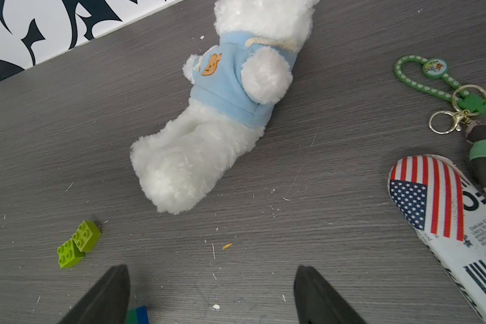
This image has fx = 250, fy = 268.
1. As pictured, is the flag-printed pouch to the left or the right of the gripper fingers?
right
2. Which way across the photo must the flag-printed pouch be dragged so that it reaches the white teddy bear? Answer right or left.
left
3. Moving the blue shirt @ (x=218, y=90) toward the flag-printed pouch: is that a move to the left or to the right in this view?
right
4. Where is the white teddy bear vertically in the frame compared to the blue shirt @ (x=218, y=90), up or down?
down
